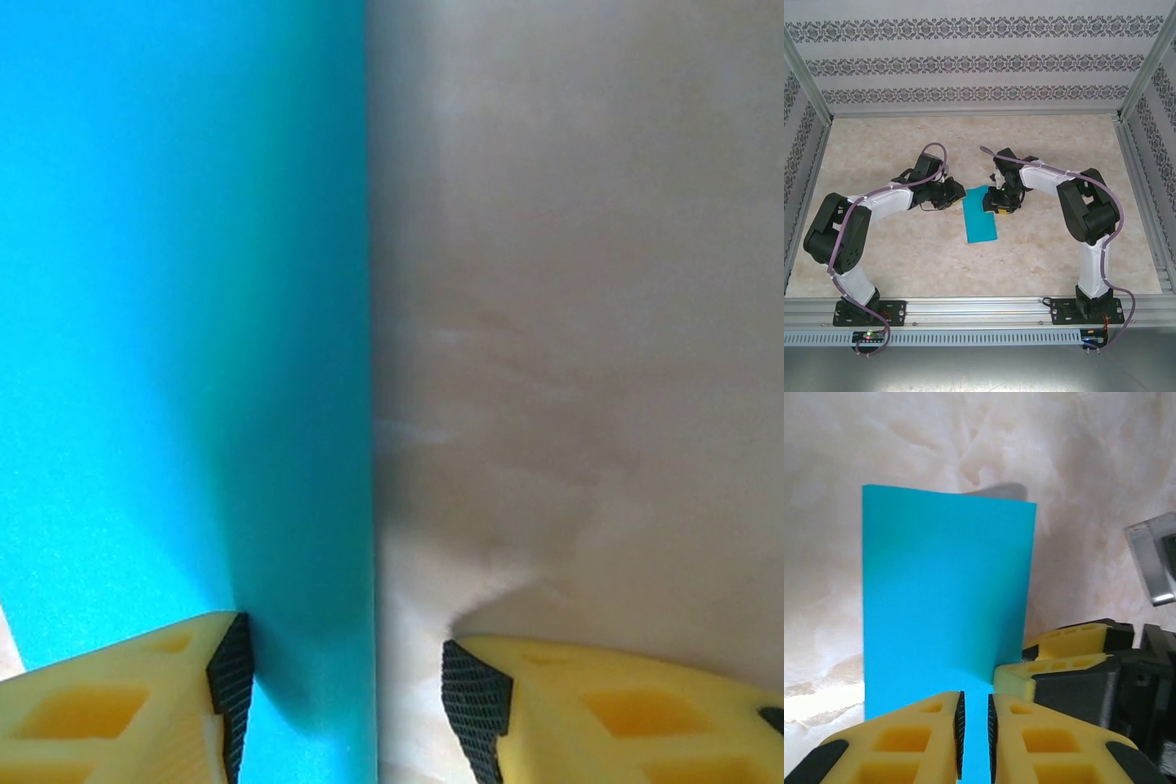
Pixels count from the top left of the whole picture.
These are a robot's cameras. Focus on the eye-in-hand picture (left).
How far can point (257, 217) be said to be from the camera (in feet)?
0.212

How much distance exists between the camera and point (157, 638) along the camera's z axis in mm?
79

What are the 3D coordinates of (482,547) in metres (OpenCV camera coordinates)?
(0.010, 0.018, 0.074)

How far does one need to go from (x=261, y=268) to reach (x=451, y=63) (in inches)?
1.07

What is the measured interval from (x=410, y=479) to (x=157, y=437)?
1.44 inches

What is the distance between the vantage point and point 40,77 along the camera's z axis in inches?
2.69

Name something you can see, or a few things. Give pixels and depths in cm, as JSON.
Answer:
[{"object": "paper", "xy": [136, 325], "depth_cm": 7.9}]

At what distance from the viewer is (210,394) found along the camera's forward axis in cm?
7.8

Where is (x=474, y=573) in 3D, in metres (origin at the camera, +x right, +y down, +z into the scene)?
(0.010, 0.021, 0.076)

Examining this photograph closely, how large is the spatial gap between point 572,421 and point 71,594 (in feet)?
0.330

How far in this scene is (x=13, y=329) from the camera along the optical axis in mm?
89

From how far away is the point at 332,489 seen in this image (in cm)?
7.6

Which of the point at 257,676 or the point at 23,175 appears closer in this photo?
the point at 23,175

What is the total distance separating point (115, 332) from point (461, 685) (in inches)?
2.47

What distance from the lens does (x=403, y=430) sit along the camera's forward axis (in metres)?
0.071

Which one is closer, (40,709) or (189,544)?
(40,709)

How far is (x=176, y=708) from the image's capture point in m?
0.064

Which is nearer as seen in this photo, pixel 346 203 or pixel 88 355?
pixel 346 203
